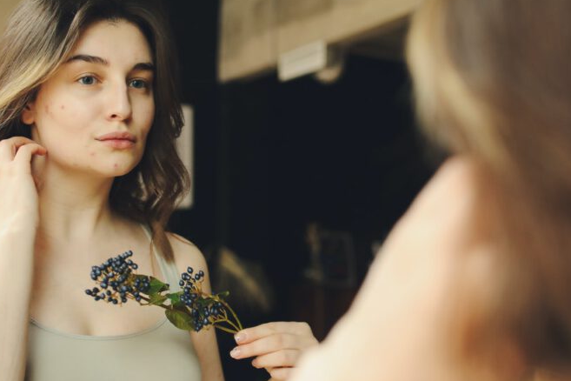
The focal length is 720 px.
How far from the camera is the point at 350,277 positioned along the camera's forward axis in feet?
9.15

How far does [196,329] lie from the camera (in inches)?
44.7

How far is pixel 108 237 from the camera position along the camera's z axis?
4.49ft

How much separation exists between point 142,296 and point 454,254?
2.69 ft

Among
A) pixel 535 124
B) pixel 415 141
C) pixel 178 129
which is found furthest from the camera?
pixel 415 141

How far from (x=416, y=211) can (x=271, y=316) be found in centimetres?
252

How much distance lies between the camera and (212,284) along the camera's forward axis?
2.71 m

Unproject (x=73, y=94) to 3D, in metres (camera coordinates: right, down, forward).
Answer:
(-0.36, -0.16, 1.21)

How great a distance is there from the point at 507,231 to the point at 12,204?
90 cm

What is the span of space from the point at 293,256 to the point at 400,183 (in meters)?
0.60

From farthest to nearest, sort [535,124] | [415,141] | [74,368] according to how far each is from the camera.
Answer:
[415,141] → [74,368] → [535,124]

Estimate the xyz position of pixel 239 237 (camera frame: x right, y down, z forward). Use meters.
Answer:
(-0.18, 0.19, 2.87)

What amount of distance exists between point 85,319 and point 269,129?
1758 mm

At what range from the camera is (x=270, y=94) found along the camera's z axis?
2.83 m

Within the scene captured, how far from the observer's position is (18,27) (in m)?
1.24

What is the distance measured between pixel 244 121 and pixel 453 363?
241 centimetres

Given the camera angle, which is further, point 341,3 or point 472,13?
point 341,3

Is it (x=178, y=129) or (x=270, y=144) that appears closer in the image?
(x=178, y=129)

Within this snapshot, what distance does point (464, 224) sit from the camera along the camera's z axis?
0.43m

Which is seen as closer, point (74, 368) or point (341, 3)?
point (74, 368)

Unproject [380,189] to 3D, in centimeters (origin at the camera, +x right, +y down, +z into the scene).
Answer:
(37, -1, 280)

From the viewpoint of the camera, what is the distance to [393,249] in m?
0.46

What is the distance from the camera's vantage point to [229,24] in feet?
8.87
